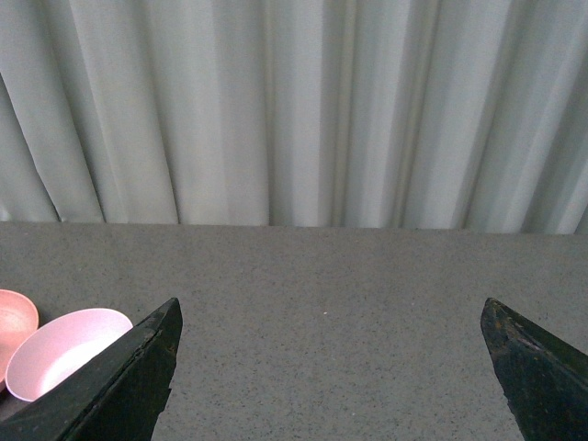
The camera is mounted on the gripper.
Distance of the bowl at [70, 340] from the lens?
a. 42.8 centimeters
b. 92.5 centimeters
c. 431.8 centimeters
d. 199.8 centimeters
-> a. 42.8 centimeters
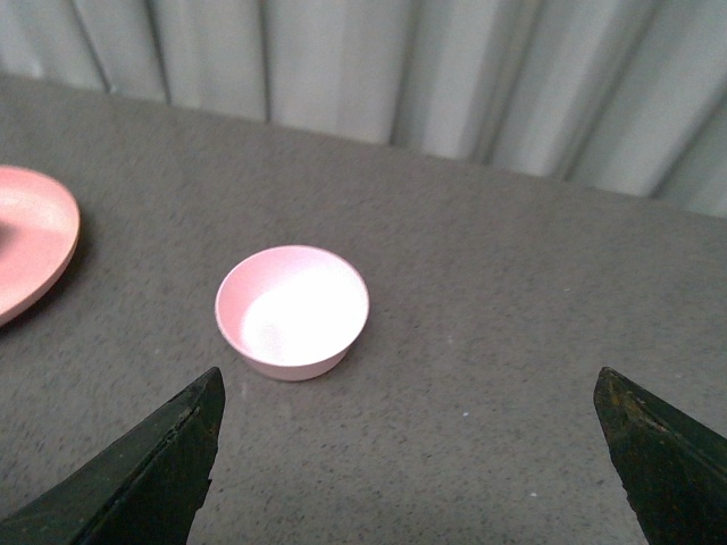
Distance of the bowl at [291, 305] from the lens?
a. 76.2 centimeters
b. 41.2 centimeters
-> b. 41.2 centimeters
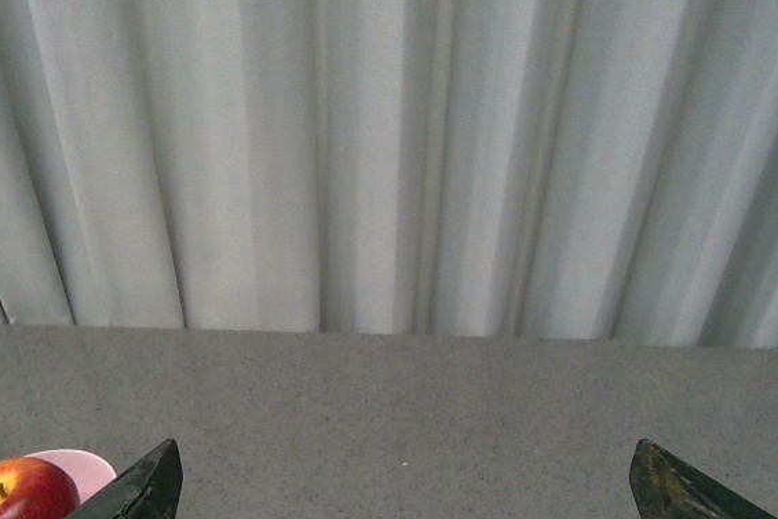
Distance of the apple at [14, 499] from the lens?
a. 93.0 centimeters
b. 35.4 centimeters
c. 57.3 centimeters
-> b. 35.4 centimeters
